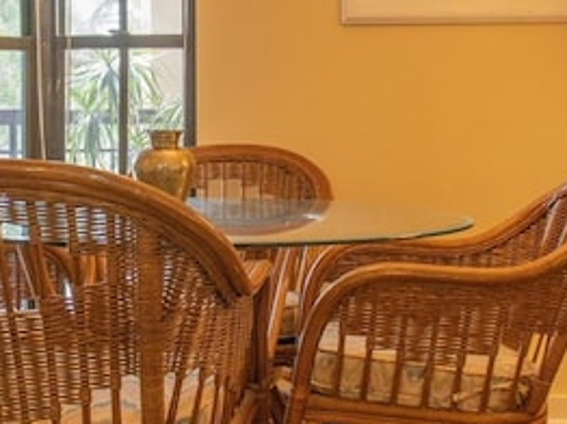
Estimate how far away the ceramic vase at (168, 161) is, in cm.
198.5
